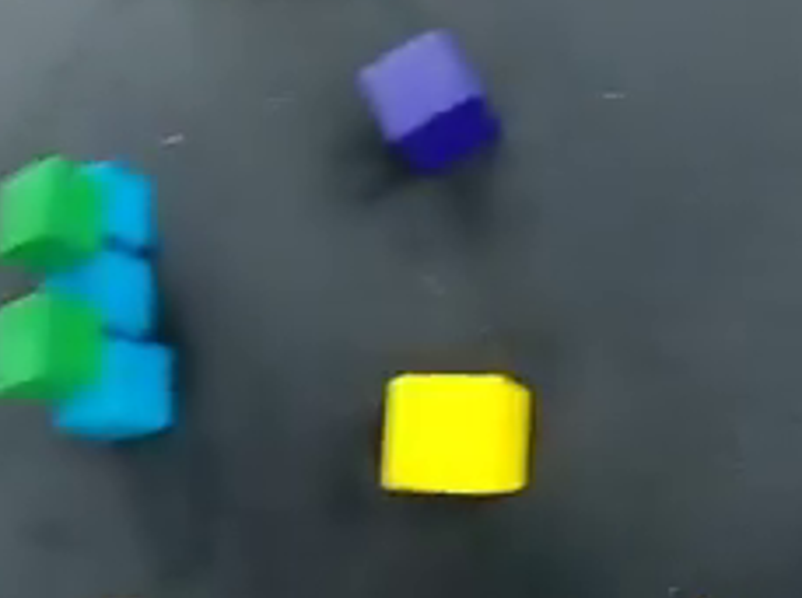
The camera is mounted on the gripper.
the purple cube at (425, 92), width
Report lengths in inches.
About 1.3 in.
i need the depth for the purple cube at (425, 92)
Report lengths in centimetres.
About 21.4 cm.
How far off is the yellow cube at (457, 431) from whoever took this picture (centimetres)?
About 18.9 cm.
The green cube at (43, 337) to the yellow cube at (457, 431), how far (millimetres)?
About 137 mm.
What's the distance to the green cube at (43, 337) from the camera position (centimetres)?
About 21.9 cm.
